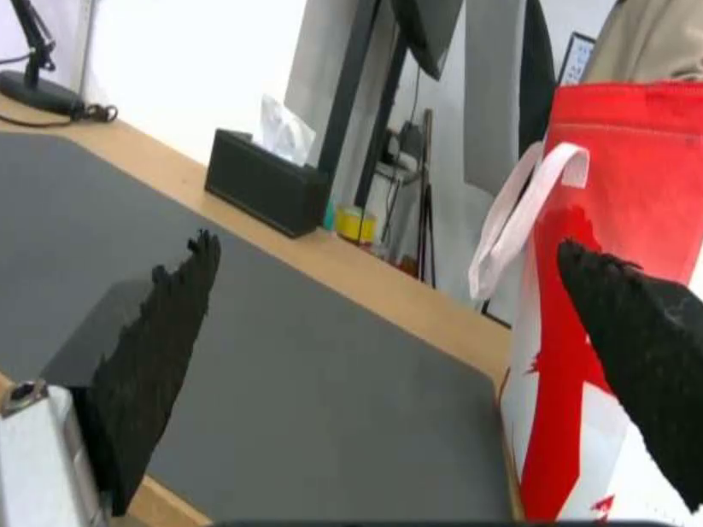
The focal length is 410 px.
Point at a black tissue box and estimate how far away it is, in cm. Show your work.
Pixel: (281, 193)
Opposite edges: (210, 159), (324, 212)
Size in the image = √((324 - 210)² + (212 - 159)²) = 126 px
True size ≈ 23.7 cm
Distance = focal length · true size / size in the image = 410 · 23.7 / 126 = 77.1 cm
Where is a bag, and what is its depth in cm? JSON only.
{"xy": [652, 172], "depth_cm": 25.2}
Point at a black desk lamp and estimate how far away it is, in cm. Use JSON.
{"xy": [25, 86], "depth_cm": 81.9}
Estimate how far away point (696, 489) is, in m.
0.08
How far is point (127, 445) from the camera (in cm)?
8.4
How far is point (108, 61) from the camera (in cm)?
102.2
